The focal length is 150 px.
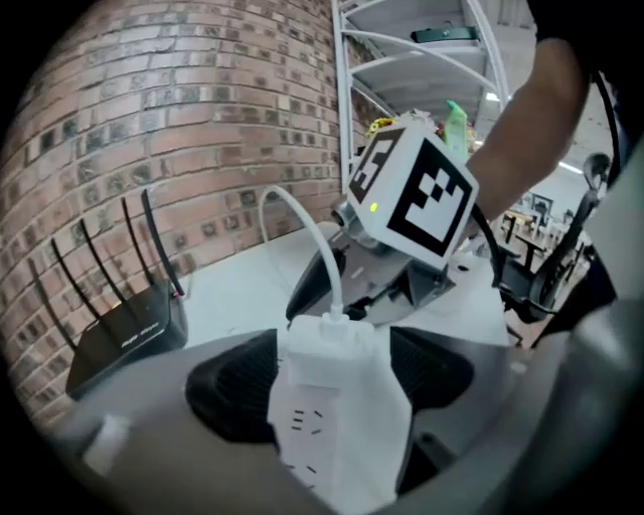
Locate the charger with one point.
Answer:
[330,347]

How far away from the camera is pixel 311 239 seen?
1.517 ft

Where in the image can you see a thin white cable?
[330,274]

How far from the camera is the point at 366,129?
0.67 meters

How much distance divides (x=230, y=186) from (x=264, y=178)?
102mm

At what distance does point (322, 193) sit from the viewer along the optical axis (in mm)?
594

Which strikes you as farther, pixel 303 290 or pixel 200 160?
pixel 200 160

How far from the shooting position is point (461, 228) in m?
0.09

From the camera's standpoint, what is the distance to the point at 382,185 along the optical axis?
3.24 inches

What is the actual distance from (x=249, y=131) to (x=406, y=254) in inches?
19.14

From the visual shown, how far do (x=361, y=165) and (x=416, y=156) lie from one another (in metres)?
0.05

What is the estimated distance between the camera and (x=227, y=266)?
343 millimetres

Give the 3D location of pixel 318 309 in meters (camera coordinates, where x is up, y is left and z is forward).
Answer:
(-0.051, 0.008, 0.136)

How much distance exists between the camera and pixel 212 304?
0.747ft

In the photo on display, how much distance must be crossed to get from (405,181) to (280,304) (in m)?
0.23

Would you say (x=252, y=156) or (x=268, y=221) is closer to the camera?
(x=252, y=156)

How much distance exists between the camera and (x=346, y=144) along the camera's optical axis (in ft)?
1.74

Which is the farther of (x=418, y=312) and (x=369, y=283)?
(x=418, y=312)

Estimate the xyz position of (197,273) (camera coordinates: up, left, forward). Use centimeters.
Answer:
(-4.6, 32.9, 31.6)

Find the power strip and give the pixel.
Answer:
[338, 453]
